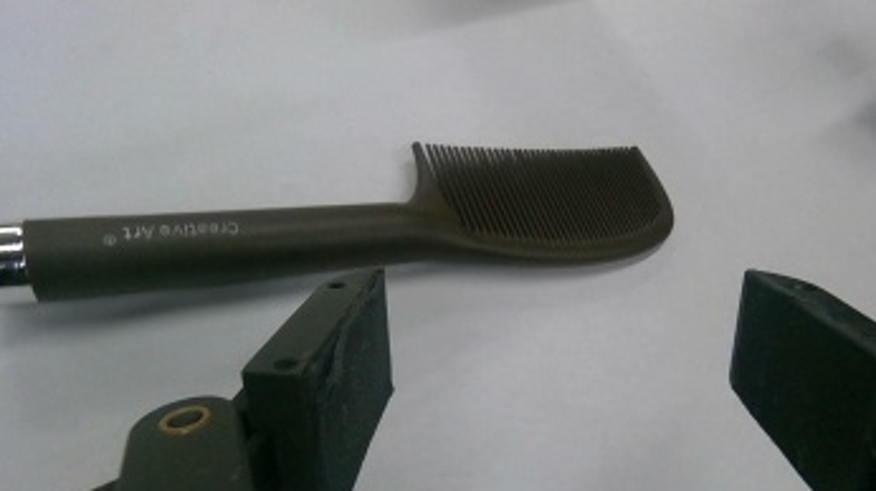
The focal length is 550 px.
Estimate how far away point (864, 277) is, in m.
0.267
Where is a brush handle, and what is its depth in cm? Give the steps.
Position in the image: (105, 254)
Endpoints: (200, 214), (205, 285)
Apparent size = sqrt((205 - 200)^2 + (285 - 214)^2) = 71 px
Real size ≈ 1.7 cm
Depth = focal length * real size / apparent size = 550 * 1.7 / 71 = 13.2 cm
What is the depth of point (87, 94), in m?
0.159
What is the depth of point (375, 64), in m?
0.206
